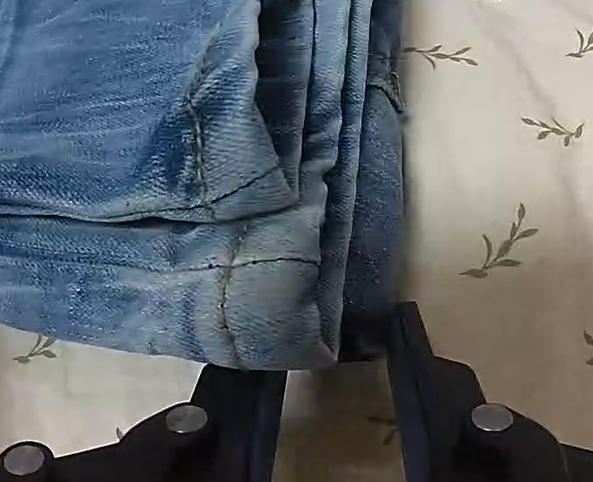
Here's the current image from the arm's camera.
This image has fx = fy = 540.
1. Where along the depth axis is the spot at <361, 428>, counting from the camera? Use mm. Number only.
136
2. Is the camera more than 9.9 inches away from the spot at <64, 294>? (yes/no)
No.
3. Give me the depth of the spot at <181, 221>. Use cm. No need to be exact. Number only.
10
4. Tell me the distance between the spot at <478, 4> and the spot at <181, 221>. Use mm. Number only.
158
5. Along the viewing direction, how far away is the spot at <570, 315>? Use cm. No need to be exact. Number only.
14
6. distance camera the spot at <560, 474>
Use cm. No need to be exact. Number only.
7
